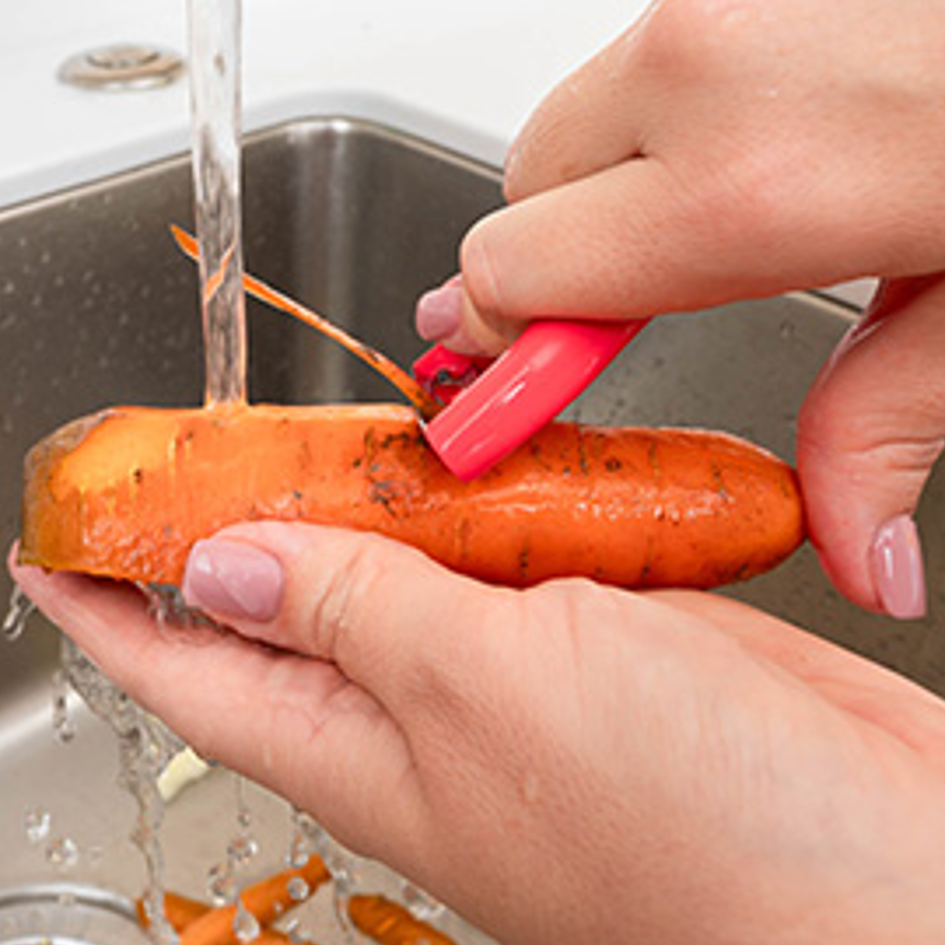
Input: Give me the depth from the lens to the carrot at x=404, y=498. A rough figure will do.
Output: 229 mm
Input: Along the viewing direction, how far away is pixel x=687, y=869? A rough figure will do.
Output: 168 mm
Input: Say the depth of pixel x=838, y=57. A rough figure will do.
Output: 173 mm
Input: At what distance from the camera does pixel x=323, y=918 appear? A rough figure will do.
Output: 337 mm
